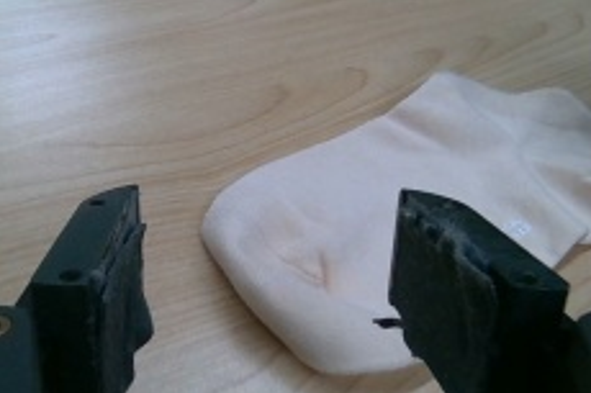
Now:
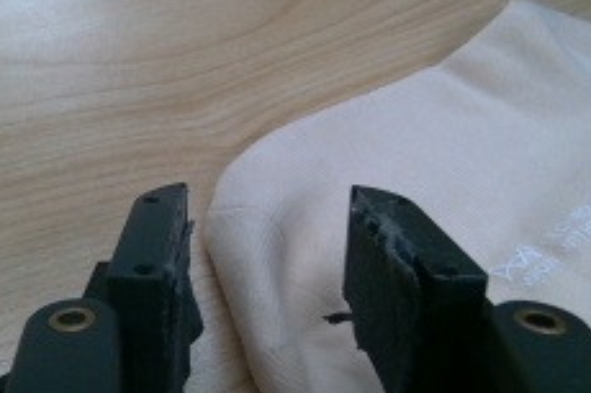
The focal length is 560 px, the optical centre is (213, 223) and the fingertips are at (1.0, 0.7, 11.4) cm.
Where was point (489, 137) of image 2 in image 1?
[426, 174]
